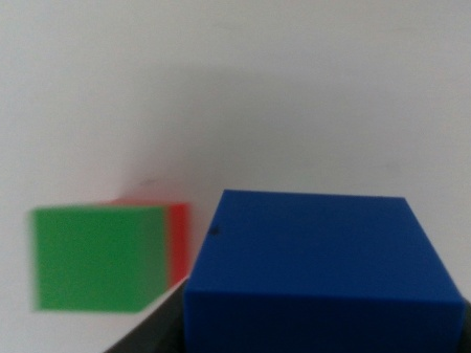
> Which side of the dark-blue cube seen at (322, 298), right or left from the camera's view, can a gripper come in from sideways with no risk of bumping the green cube seen at (99, 242)?
Right
> If this image had been mistakenly mirrored left-to-right, on which side of the dark-blue cube seen at (322, 298) would the green cube seen at (99, 242) appear, left or right?
Right
> Would the dark-blue cube seen at (322, 298) lead if the green cube seen at (99, 242) and the dark-blue cube seen at (322, 298) got reeled in toward the camera together?
Yes
> If the green cube seen at (99, 242) and the dark-blue cube seen at (322, 298) were slid sideways until both sat on one line of sight from the camera, which would block the view of the other, the green cube seen at (99, 242) or the dark-blue cube seen at (322, 298)?
The dark-blue cube
